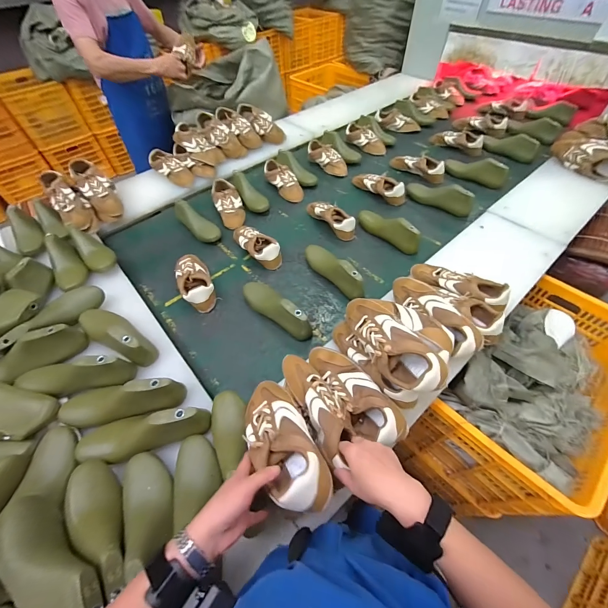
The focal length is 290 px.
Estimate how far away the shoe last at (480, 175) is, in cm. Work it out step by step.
Edge pixels: (445, 160), (507, 179)
Actual span across the view ≈ 25.1 cm
Span in the image = √((507 - 445)² + (179 - 160)²) = 65 px
Distance from the camera = focal length × actual span / span in the image = 290 × 25.1 / 65 = 112.0 cm
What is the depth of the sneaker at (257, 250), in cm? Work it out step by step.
Edge pixels: (236, 229), (281, 264)
Actual span across the view ≈ 18.4 cm
Span in the image = √((281 - 236)² + (264 - 229)²) = 57 px
Distance from the camera = focal length × actual span / span in the image = 290 × 18.4 / 57 = 93.6 cm
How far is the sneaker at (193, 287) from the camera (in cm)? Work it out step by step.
Edge pixels: (185, 255), (204, 313)
Actual span across the view ≈ 17.7 cm
Span in the image = √((204 - 185)² + (313 - 255)²) = 61 px
Distance from the camera = focal length × actual span / span in the image = 290 × 17.7 / 61 = 84.1 cm
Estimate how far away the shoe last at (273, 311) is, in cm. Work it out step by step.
Edge pixels: (243, 286), (312, 334)
Actual span across the view ≈ 22.0 cm
Span in the image = √((312 - 243)² + (334 - 286)²) = 84 px
Distance from the camera = focal length × actual span / span in the image = 290 × 22.0 / 84 = 76.0 cm
